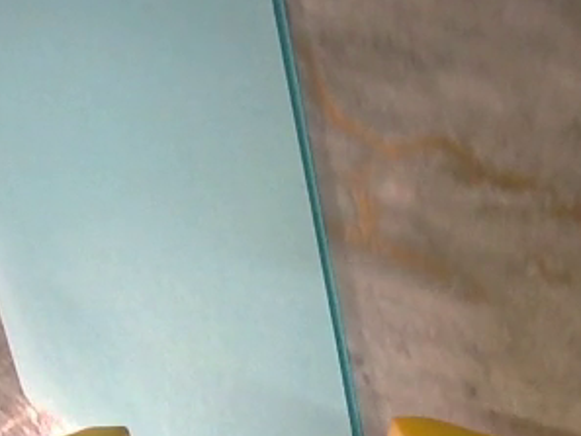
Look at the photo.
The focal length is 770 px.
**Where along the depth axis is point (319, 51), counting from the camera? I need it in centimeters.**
9.3

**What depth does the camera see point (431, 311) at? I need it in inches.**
3.9

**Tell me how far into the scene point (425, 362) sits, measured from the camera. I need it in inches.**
4.1

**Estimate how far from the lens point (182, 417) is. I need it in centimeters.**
15.3

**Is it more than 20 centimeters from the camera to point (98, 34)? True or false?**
false

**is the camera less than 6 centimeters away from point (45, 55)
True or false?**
false

